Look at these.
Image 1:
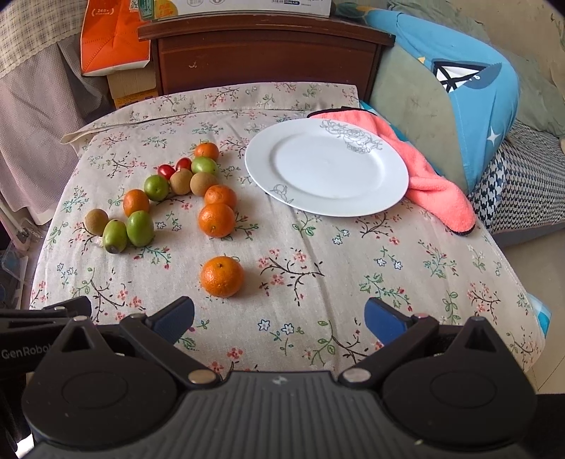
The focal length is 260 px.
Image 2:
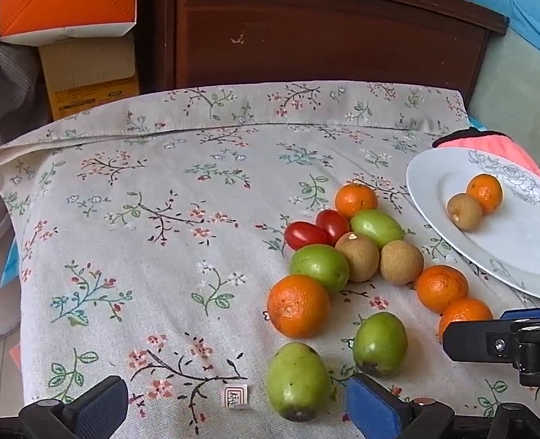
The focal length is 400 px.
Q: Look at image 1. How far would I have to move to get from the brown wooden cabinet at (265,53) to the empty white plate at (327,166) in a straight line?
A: Estimated: 28.2 cm.
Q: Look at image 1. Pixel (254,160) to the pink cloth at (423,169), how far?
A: It comes to 22.9 cm.
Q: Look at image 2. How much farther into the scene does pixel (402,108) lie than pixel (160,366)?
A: Approximately 29.1 cm.
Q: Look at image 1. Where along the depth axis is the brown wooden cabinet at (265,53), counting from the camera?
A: That's 40.3 cm.
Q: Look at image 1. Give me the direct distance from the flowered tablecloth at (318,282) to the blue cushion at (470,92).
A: Roughly 36.1 cm in a straight line.
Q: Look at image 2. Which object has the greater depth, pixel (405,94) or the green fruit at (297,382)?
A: Pixel (405,94), I'd say.
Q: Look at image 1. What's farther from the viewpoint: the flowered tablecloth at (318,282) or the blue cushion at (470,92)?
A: The blue cushion is further away.
